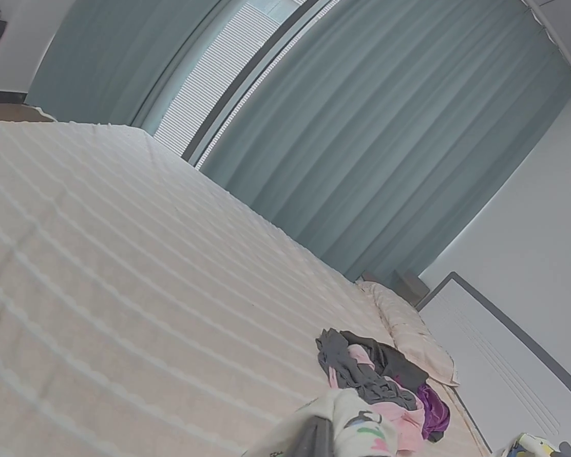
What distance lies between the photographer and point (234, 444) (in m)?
0.299

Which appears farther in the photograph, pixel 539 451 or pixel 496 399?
pixel 496 399

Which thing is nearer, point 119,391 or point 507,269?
point 119,391

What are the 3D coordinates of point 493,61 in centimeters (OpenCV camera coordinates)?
(135.3, -125.8, 138.6)

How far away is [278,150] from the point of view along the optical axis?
165.8 cm

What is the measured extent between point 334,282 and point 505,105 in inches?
69.21

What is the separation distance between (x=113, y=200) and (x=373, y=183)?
56.55 inches

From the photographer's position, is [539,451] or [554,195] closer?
[539,451]

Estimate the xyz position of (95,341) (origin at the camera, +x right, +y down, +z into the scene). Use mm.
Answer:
(-275, 143, 320)

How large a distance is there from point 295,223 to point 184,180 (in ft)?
2.643

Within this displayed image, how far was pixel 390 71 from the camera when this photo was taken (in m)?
1.490

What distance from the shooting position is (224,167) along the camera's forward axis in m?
1.705

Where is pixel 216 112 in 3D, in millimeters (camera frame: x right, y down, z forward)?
(-455, -750, 1706)

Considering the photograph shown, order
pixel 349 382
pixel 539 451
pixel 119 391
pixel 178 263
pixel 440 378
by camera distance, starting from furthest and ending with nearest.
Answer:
pixel 440 378
pixel 178 263
pixel 349 382
pixel 119 391
pixel 539 451

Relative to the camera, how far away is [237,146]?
1.672m

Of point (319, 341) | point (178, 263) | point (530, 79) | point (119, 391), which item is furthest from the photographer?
point (530, 79)

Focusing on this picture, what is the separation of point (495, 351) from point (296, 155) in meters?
1.536

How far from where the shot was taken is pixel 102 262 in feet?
1.522

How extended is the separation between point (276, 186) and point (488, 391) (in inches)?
63.04

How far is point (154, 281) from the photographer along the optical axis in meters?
0.515

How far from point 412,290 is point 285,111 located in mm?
1415

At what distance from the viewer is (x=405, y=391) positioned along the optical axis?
544mm

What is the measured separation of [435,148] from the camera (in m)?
1.579
